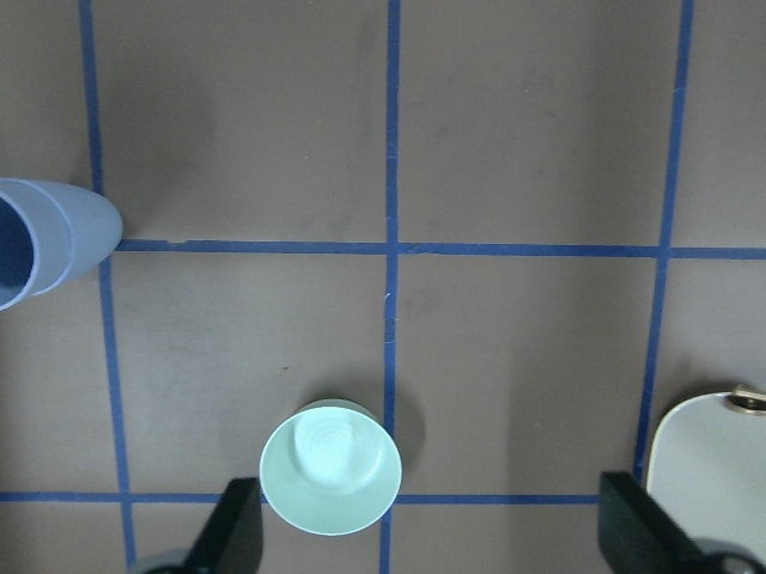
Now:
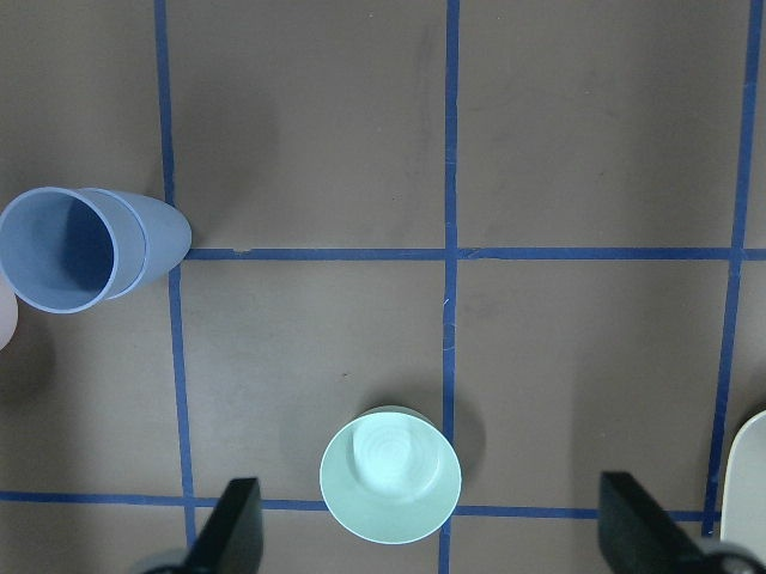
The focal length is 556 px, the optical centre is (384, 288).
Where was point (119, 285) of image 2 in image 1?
[42, 281]
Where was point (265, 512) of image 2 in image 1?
[204, 506]
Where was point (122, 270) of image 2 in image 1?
[45, 267]
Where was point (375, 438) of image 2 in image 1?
[316, 431]
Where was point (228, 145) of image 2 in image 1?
[161, 132]
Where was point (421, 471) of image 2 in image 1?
[362, 462]
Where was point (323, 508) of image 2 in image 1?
[263, 501]
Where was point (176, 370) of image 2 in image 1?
[109, 364]
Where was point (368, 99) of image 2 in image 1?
[308, 89]
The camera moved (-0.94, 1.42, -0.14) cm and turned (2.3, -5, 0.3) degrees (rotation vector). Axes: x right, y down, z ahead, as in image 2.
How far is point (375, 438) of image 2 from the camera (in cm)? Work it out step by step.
Same point in image 1: (316, 431)
Lens distortion: small
Without the rotation = (316, 431) rotated by (-2.3, 5, -0.3) degrees = (365, 454)
Disparity in y = 454 - 438 = 16 px
Pixels from centre = 454 - 288 = 166 px
Depth = (focal length · move down - pixels from centre · move ahead) / disparity = (556 · 1.42 - 166 · (-0.14)) / 16 = (789.52 - (-23.24)) / 16 = 812.76 / 16 = 50.8 cm
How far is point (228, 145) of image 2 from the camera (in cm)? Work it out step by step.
Same point in image 1: (161, 132)
Lens distortion: small
Without the rotation = (161, 132) rotated by (-2.3, 5, -0.3) degrees = (217, 161)
Disparity in y = 161 - 145 = 16 px
Pixels from centre = 161 - 288 = -127 px
Depth = (focal length · move down - pixels from centre · move ahead) / disparity = (556 · 1.42 - (-127) · (-0.14)) / 16 = (789.52 - 17.78) / 16 = 771.74 / 16 = 48.2 cm
